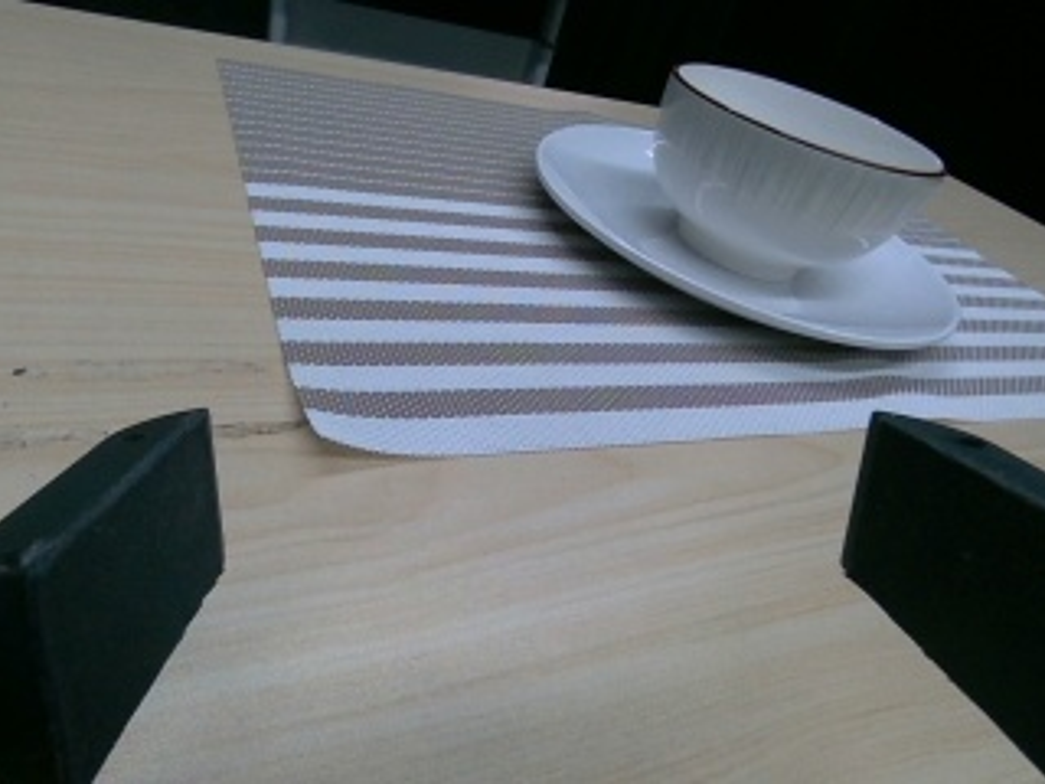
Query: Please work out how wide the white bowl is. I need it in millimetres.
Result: 98
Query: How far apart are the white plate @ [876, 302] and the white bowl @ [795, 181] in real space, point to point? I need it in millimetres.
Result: 92
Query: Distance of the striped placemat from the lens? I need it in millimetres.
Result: 228
